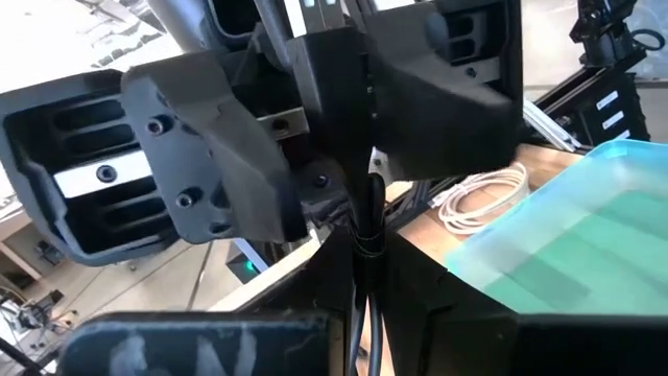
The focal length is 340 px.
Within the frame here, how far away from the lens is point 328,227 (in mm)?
602

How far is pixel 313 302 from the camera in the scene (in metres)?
0.062

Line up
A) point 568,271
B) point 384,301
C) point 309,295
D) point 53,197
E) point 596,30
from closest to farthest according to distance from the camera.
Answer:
point 309,295, point 384,301, point 53,197, point 568,271, point 596,30

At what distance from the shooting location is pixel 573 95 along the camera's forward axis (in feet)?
2.187

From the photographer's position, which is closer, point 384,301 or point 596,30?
point 384,301

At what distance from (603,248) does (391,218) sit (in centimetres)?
33.8

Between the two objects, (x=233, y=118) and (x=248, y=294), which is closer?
(x=233, y=118)

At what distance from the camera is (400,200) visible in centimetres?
70.0

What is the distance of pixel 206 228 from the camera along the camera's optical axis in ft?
0.374

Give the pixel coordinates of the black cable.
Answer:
(364,226)

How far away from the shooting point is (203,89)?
3.92 inches

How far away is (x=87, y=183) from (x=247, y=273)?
2.227m

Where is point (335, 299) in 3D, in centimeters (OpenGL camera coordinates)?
(0.0, -2.0, -6.3)

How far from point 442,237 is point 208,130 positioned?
20.34 inches

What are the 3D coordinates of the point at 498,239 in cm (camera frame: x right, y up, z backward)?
(20.3, -6.1, -42.0)

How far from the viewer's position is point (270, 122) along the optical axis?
5.17 inches

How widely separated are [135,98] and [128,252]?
2.44 inches

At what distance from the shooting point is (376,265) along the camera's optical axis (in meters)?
0.093
